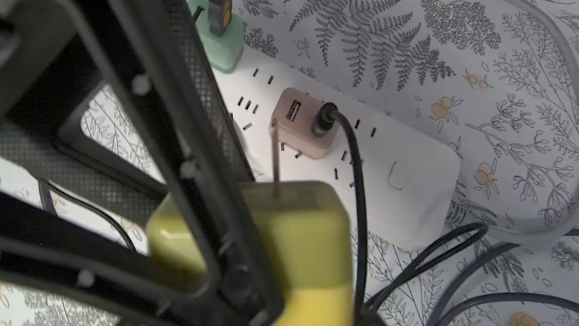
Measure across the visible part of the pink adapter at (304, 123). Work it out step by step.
Real span ≈ 4.1 cm
Edges: (274, 109), (335, 138)
Span in the image = √((335 − 274)² + (138 − 109)²) = 68 px
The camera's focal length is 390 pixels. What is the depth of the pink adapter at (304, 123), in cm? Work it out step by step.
Depth = focal length × real span / span in the image = 390 × 4.1 / 68 = 23.5 cm
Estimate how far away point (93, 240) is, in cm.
7.3
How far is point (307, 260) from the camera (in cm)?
7.8
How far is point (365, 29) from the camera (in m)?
0.353
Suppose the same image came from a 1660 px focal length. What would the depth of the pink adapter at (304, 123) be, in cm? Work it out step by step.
Depth = focal length × real span / span in the image = 1660 × 4.1 / 68 = 100.1 cm
